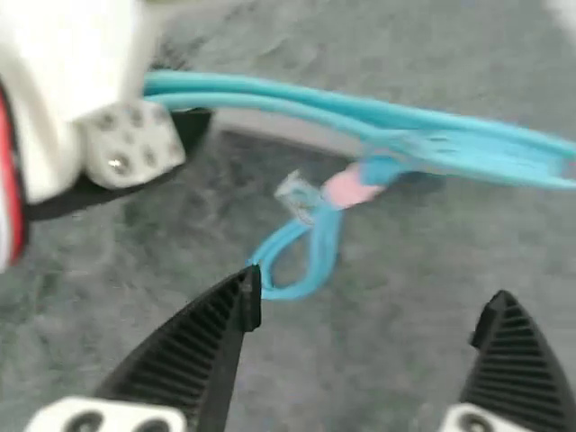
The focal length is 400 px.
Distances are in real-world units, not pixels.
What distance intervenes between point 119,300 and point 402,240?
0.591ft

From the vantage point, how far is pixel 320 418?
24.8 centimetres

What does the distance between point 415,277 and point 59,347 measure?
0.216m

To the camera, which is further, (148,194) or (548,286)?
(548,286)

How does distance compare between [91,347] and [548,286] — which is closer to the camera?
[91,347]

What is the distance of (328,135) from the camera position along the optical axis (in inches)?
10.48

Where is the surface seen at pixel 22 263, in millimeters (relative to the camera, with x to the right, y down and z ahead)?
(-139, 24, 206)

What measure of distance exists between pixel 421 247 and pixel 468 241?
40 millimetres

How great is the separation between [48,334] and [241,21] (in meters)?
0.209

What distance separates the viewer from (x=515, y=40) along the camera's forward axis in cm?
32.7

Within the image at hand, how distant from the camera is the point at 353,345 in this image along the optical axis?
0.260 metres

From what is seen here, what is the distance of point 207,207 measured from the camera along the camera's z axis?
23.7 centimetres

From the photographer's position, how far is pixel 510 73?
0.323 meters

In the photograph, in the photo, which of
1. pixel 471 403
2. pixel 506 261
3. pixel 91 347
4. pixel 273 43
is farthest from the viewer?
pixel 506 261

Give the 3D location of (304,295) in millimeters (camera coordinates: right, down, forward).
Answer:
(5, 49, 252)

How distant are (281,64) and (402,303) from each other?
176 millimetres

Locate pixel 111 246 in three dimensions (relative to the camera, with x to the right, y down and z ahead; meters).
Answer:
(-0.100, 0.016, 0.219)

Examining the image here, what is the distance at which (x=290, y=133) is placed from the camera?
25.8cm

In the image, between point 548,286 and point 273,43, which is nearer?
point 273,43

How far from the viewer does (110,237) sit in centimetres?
21.9

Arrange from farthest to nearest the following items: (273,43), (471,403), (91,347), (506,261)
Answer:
(506,261) > (273,43) > (91,347) > (471,403)

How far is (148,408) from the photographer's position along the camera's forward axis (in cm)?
7.3

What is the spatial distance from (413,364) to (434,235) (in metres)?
0.088
